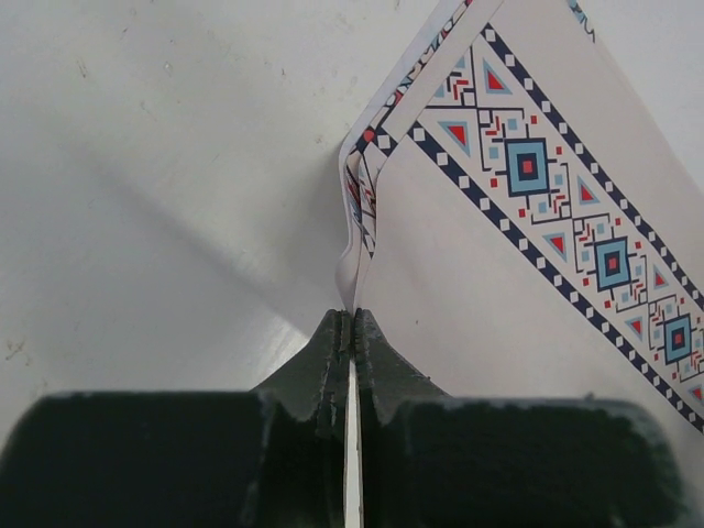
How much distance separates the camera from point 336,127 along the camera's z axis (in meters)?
0.204

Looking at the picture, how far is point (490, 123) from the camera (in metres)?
0.231

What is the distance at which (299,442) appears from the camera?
0.045 m

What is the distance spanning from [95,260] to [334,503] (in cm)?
13.9

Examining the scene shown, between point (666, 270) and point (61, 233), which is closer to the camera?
point (61, 233)

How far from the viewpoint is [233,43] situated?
18.4 cm

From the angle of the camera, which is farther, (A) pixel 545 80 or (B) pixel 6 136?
(A) pixel 545 80

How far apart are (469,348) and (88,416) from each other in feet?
0.713

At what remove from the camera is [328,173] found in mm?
203

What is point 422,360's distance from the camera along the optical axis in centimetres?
22.1

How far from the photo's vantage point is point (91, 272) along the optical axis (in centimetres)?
16.3

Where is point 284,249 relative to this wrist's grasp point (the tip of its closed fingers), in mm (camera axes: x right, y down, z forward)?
(-31, -27, 45)

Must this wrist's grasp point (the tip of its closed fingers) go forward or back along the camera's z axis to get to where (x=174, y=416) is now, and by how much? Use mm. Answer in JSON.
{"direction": "back", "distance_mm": 117}

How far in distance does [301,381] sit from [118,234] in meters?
0.120

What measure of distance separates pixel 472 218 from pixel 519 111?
6.9 cm

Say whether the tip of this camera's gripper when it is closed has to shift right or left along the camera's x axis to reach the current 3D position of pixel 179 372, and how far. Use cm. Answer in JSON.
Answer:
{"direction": "left", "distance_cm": 7.1}

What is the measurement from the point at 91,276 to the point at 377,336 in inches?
4.61

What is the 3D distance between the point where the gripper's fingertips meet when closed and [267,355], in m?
0.061

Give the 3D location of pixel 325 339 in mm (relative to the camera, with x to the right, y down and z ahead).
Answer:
(-7, 18, 112)

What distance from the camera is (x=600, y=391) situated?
282 mm

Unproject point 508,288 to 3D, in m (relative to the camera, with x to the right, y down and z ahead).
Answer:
(0.088, 0.011, 0.241)

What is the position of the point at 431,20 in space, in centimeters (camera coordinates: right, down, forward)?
(4.1, -13.0, 22.3)

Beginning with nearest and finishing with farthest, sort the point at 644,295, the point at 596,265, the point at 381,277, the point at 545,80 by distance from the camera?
the point at 381,277 < the point at 545,80 < the point at 596,265 < the point at 644,295

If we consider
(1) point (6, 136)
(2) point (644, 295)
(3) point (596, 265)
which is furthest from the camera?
(2) point (644, 295)

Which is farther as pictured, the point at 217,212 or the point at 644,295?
the point at 644,295

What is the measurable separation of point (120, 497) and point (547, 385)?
27.3 centimetres

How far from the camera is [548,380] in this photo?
10.26 inches
